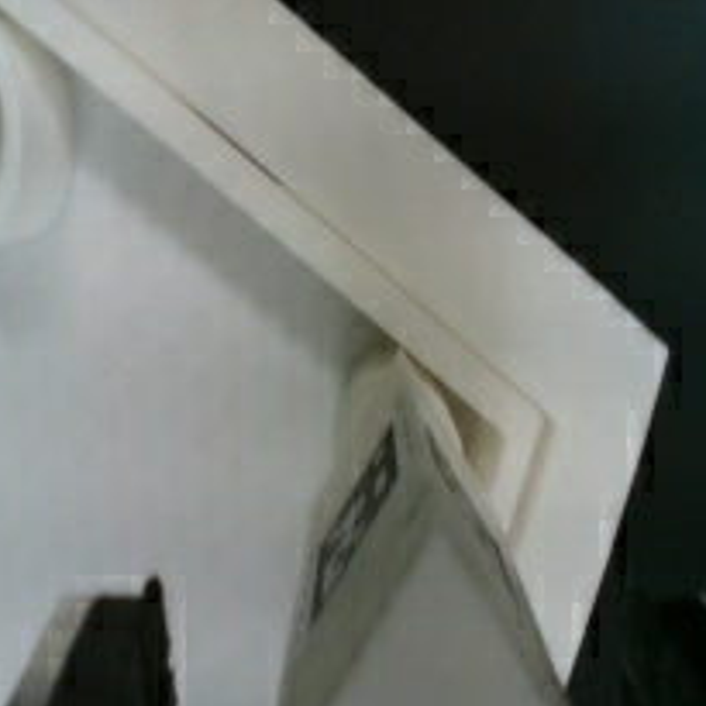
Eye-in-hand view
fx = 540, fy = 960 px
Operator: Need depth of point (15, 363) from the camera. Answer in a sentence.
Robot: It's roughly 6.1 in from the lens.
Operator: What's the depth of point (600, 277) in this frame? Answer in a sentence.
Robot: It's roughly 6.1 in from the lens.
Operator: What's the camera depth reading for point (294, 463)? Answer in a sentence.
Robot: Point (294, 463) sits about 6.2 in away.
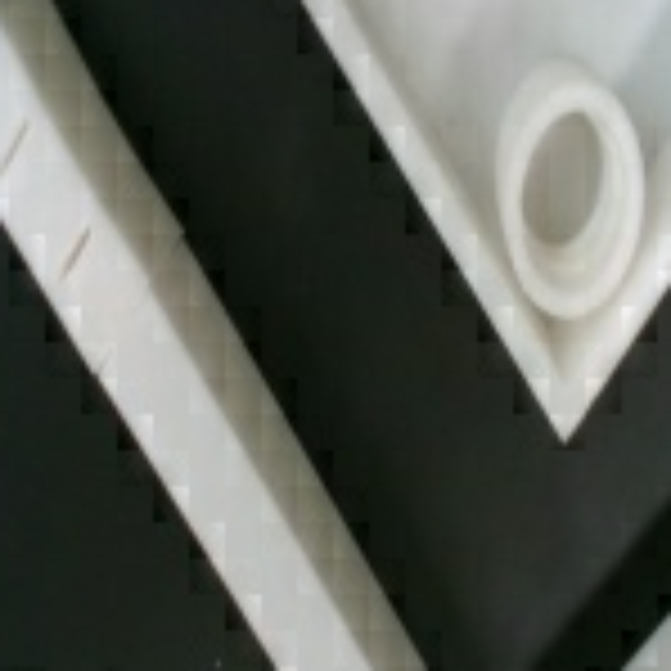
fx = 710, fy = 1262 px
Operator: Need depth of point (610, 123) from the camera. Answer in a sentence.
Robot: It's roughly 6.5 in from the lens.
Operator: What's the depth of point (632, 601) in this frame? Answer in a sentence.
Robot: It's roughly 8.6 in from the lens.
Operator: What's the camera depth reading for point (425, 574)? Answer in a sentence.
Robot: Point (425, 574) sits about 8.7 in away.
